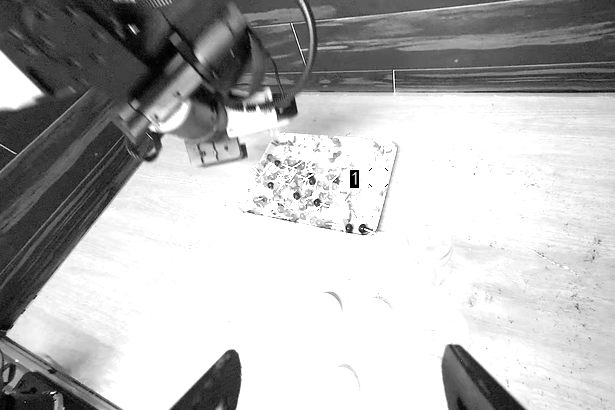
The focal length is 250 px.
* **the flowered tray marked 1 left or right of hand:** Right
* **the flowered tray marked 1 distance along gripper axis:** 16.0 inches
